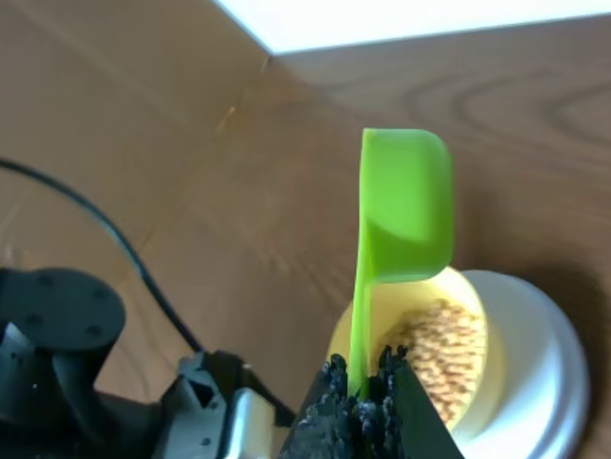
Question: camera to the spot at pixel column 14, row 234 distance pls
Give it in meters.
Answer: Approximately 0.903 m.

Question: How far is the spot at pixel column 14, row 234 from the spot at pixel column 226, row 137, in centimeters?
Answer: Approximately 41.1 cm.

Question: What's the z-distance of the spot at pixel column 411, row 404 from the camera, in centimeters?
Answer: Approximately 7.1 cm.

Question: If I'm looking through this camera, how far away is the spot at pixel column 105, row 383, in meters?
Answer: Approximately 0.790 m.

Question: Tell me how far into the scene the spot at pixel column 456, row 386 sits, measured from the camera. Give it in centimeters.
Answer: Approximately 28.7 cm.

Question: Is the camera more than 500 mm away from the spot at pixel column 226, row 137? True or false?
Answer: True.

